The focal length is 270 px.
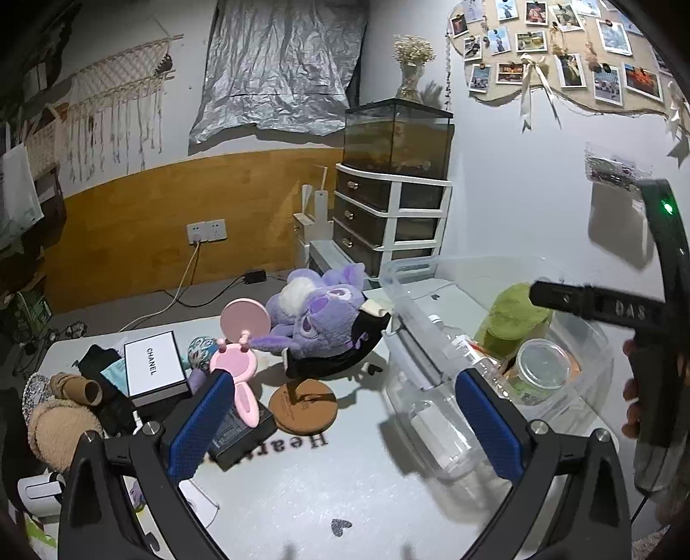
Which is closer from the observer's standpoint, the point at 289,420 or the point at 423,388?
the point at 423,388

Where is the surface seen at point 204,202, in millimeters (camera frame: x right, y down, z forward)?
(-557, -376, 913)

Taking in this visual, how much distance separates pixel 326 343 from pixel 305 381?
0.079m

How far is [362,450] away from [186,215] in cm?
103.7

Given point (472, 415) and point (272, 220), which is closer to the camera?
point (472, 415)

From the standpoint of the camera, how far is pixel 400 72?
0.693 m

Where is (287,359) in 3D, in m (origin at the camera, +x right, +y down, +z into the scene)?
(-0.073, 0.085, 0.339)

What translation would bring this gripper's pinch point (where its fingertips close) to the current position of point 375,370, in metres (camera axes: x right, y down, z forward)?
(0.058, 0.098, 0.323)

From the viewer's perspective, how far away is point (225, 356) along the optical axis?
14.32 inches

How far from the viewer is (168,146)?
74.3 centimetres

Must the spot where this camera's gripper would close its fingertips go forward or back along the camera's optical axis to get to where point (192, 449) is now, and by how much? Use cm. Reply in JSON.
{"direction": "back", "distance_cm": 6.2}

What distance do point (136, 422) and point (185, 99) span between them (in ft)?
3.514

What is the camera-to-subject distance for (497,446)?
6.9cm

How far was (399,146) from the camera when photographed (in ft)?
1.815

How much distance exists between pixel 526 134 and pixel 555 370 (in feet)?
1.561

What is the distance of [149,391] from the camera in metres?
0.266

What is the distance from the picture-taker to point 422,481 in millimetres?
277

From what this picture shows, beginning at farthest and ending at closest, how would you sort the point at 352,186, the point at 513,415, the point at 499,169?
the point at 352,186, the point at 499,169, the point at 513,415

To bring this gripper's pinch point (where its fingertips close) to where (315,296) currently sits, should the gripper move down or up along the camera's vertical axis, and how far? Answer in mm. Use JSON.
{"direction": "up", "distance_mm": 34}

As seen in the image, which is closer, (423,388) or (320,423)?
(423,388)

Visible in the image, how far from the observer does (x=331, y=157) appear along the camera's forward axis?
1012 mm

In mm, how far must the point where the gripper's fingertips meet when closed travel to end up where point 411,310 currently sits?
143

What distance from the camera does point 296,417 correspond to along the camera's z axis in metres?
0.348

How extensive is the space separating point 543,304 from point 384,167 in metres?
0.549

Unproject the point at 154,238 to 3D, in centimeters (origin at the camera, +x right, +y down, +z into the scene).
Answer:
(-78.9, -23.8, 88.8)

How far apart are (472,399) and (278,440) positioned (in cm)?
32.0

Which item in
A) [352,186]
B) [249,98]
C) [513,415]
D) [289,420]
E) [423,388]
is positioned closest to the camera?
[513,415]
